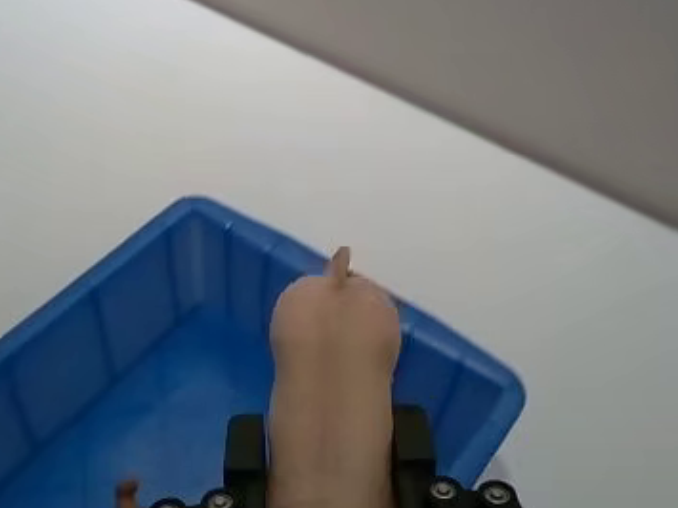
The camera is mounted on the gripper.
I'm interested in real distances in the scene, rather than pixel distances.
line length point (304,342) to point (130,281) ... 185 millimeters
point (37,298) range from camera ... 394 millimeters
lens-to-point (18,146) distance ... 471 millimeters
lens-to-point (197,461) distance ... 336 millimeters
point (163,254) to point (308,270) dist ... 70 millimeters
